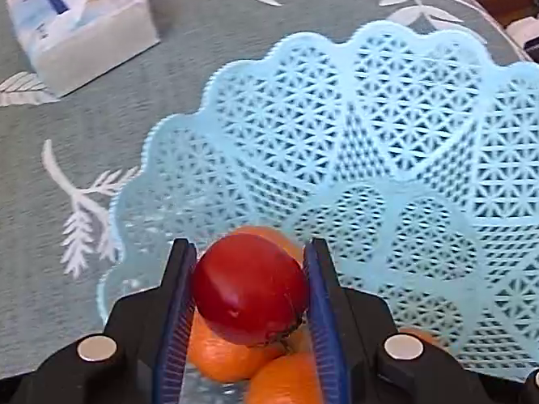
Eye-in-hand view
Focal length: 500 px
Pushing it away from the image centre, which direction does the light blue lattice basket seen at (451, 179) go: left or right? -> right
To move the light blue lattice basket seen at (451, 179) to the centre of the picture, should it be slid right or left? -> left
